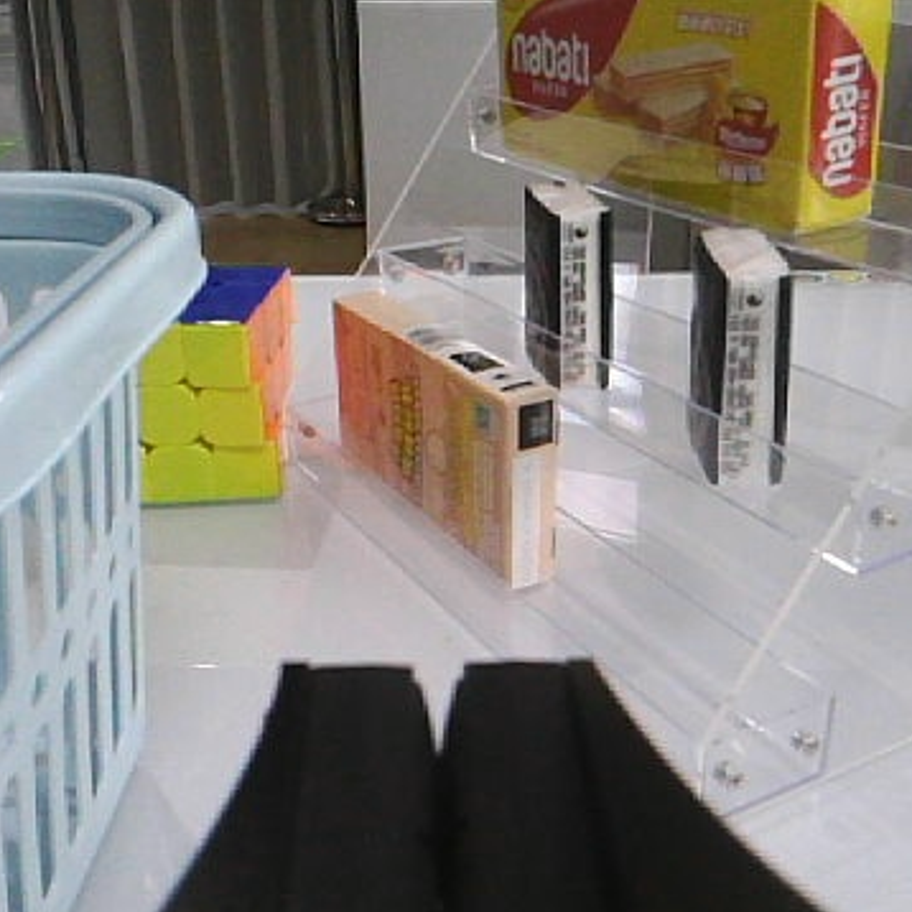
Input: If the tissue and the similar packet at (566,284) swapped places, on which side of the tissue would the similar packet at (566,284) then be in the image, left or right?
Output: Right
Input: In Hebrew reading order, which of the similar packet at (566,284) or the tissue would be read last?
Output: The similar packet
